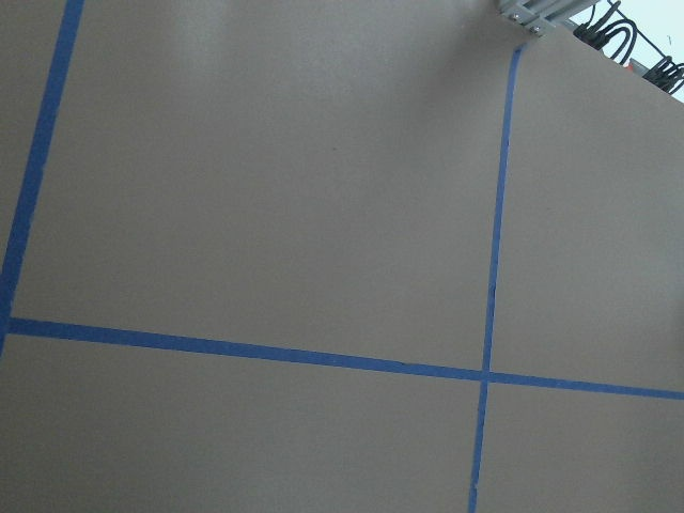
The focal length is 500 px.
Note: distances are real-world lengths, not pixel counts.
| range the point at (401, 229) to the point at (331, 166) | 8.5 cm. |
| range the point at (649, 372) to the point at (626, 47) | 43.1 cm. |
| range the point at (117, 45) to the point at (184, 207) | 11.9 cm. |
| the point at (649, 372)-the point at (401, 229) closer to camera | The point at (401, 229). |
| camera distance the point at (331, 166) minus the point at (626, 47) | -25.5 cm. |
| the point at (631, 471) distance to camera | 58.2 cm. |
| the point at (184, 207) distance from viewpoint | 35.6 cm. |
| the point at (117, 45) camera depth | 34.0 cm. |
